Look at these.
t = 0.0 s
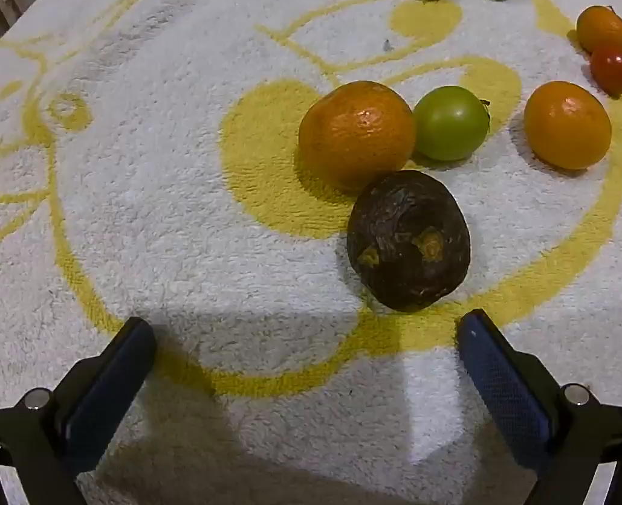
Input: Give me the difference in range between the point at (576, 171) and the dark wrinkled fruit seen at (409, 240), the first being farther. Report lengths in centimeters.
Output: about 3.1 cm
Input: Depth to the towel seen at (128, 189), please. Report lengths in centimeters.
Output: about 13.4 cm
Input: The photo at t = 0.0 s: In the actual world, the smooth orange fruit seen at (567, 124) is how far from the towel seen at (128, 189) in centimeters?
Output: about 17.5 cm
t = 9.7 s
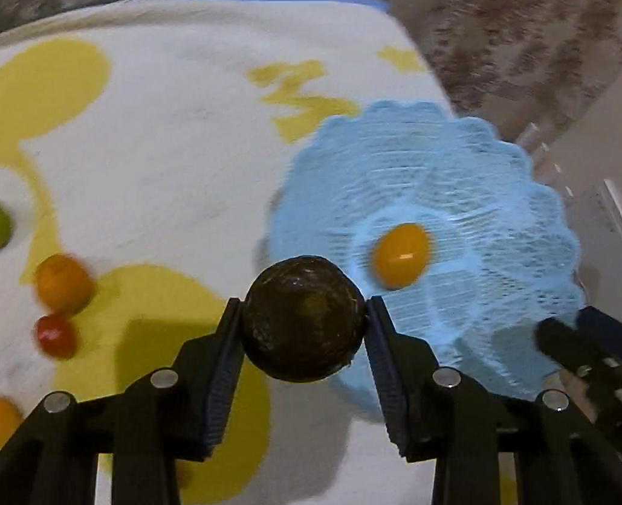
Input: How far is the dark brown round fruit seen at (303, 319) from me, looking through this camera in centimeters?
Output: about 10.7 cm
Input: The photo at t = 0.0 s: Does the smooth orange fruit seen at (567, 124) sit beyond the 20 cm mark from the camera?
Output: no
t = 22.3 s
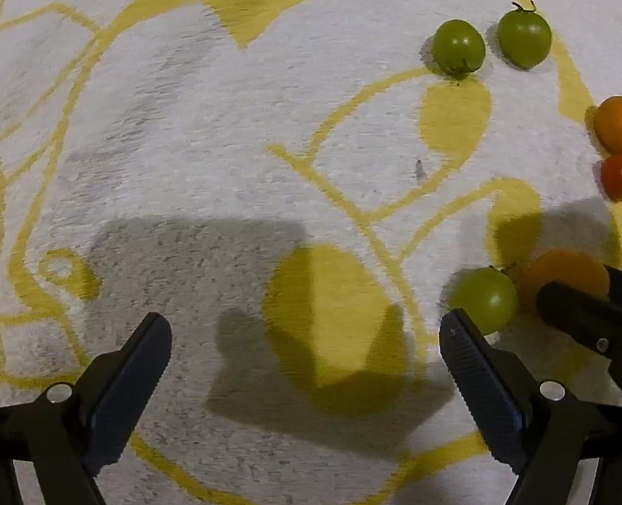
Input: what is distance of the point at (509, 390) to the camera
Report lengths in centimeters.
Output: about 7.5 cm
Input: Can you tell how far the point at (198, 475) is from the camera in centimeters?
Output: about 13.6 cm
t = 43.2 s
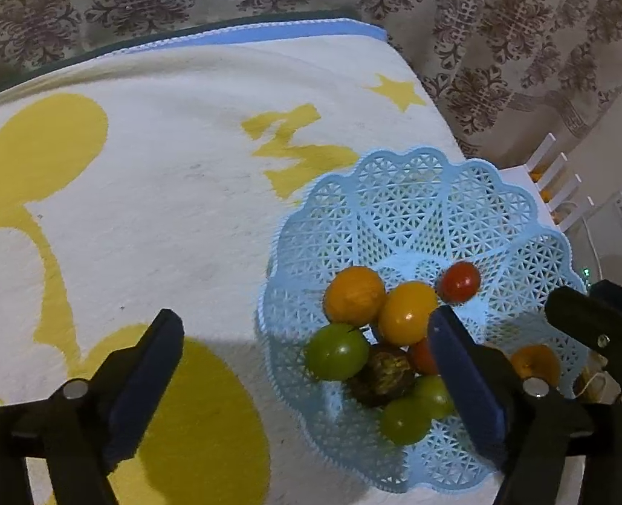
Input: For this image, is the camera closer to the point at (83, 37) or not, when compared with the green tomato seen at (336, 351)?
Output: no
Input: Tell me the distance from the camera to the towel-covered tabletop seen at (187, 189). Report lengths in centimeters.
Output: about 27.2 cm
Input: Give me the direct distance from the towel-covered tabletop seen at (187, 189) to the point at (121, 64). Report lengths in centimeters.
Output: about 17.9 cm
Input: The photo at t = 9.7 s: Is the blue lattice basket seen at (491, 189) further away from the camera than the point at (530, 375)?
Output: yes
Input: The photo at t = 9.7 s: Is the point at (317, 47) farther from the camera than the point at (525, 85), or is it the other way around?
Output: the point at (525, 85)
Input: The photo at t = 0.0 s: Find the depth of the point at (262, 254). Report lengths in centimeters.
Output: about 12.3 cm
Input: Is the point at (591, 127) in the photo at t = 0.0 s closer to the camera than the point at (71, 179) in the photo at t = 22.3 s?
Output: yes
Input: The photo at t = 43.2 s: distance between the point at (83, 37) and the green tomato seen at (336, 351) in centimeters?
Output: about 45.6 cm
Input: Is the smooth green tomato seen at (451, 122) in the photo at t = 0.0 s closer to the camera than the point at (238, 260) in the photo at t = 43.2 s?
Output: yes
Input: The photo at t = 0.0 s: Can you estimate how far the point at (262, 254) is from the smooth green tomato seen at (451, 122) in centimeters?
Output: about 8.1 cm
